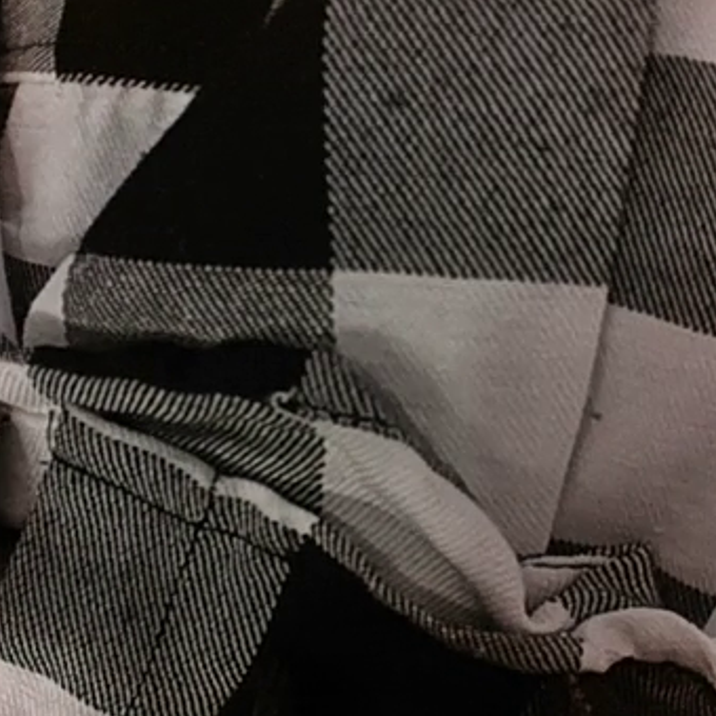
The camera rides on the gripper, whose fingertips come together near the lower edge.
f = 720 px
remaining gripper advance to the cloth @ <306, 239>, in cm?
Roughly 1.7 centimeters ahead of the tips.
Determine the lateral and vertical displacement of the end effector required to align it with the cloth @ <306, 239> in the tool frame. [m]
Move 0.013 meters left and 0.060 meters up.
